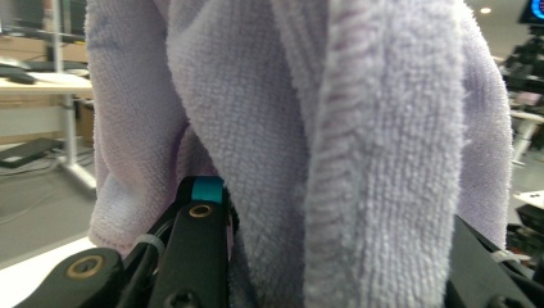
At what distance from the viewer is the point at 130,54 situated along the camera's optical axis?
0.283 feet

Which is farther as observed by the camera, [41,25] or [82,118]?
[82,118]

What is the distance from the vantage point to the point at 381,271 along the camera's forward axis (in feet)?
0.17

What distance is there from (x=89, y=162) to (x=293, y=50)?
2278 millimetres

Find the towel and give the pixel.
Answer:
(308, 143)

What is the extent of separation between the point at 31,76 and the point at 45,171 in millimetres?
769

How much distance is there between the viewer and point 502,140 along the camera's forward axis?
0.295ft

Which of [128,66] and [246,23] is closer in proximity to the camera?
[246,23]

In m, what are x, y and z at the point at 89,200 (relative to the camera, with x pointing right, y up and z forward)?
(-1.025, -0.262, 1.547)

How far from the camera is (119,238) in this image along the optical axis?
0.315ft

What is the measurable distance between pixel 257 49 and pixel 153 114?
4.5 centimetres

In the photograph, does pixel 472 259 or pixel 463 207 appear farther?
pixel 463 207

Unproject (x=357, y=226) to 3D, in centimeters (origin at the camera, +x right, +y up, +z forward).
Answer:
(1.6, -1.4, 5.4)

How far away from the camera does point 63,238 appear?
4.148 ft

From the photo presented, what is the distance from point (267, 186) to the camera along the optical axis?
68 millimetres

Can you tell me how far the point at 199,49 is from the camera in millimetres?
67

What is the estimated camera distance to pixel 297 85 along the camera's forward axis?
0.06 metres

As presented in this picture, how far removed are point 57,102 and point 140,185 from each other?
1995 mm
